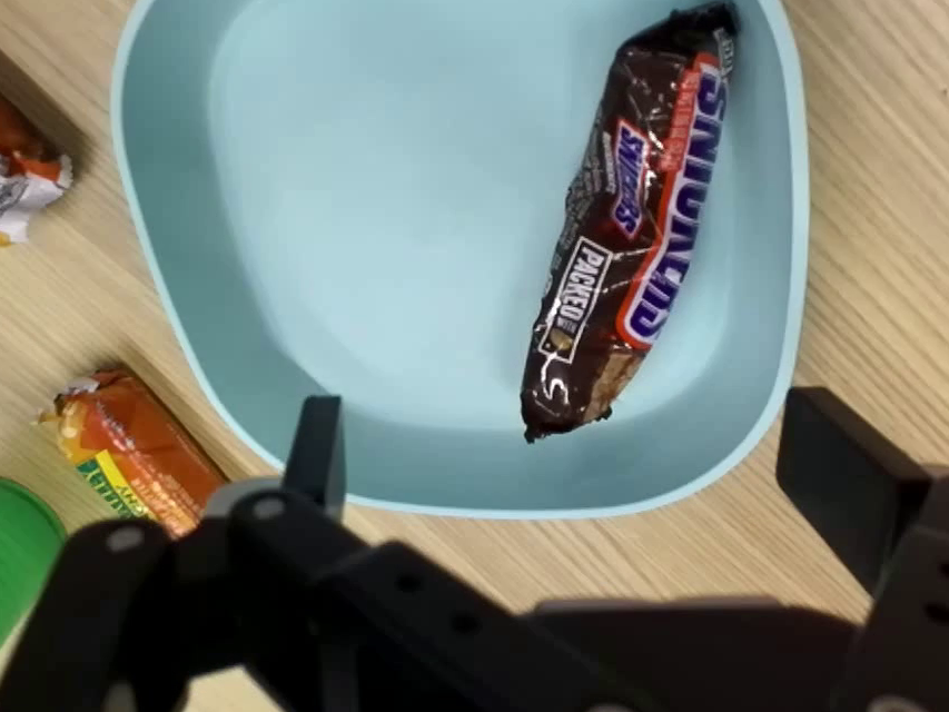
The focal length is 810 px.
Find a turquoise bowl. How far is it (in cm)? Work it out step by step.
Position in the image: (355, 92)
Edge pixels: (138, 229), (807, 229)
Size in pixels = 807 - 138 = 669 px
Actual size ≈ 18.6 cm
Depth = focal length * actual size / size in pixels = 810 * 18.6 / 669 = 22.5 cm
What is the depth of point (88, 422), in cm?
30.8
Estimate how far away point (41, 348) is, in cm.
33.0
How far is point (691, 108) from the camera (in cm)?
18.7
